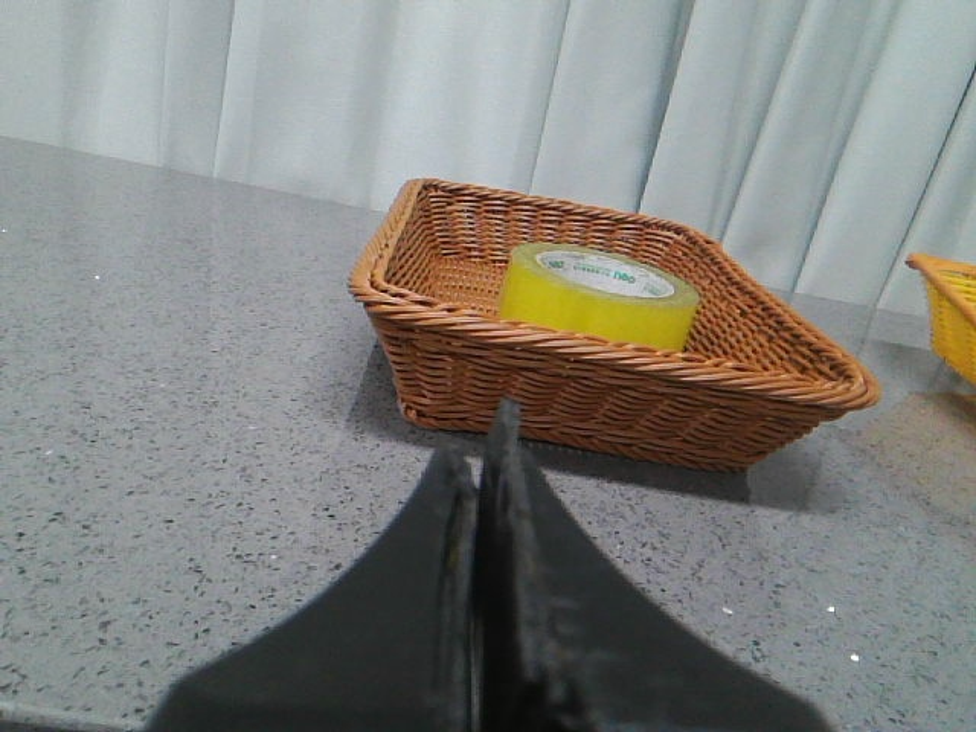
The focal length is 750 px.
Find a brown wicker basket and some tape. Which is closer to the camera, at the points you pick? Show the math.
Brown wicker basket: at (760, 377), depth ≈ 31.0 cm
Tape: at (574, 288), depth ≈ 38.4 cm
Comparison: 31.0 < 38.4
Closer to the camera: brown wicker basket
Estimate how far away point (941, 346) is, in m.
0.579
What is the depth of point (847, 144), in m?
0.768
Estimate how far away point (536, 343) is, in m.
0.301
